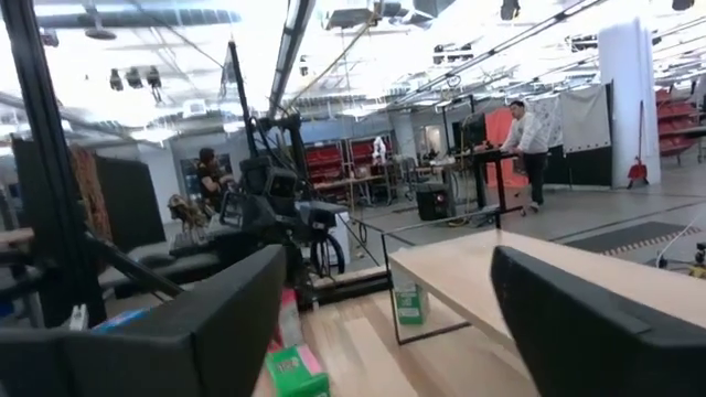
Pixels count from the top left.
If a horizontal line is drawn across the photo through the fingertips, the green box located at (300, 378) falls below it.
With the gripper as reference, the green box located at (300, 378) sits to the left.
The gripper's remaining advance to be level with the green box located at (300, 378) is 14.1 centimetres.
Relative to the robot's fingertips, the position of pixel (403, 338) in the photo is lower.
